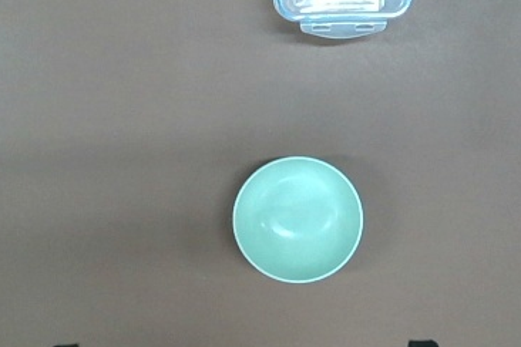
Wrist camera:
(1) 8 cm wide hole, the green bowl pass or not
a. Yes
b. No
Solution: b.
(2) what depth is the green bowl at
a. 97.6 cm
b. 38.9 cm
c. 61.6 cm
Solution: c.
